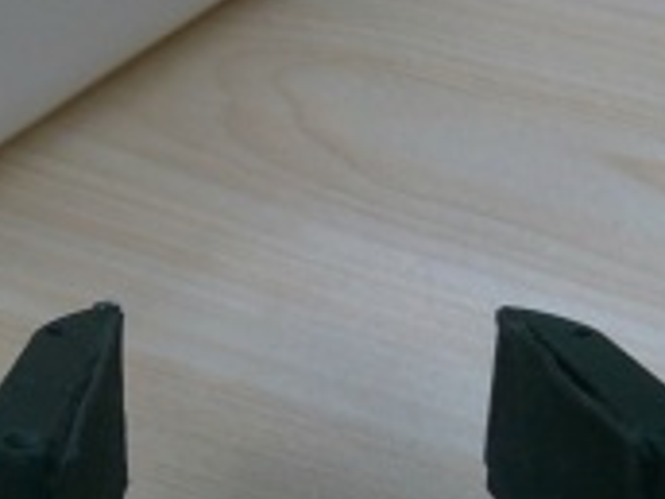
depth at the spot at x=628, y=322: 6.2 inches
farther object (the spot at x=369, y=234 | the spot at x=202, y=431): The spot at x=369, y=234
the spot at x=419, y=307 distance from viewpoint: 6.1 inches
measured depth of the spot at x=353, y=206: 6.5 inches
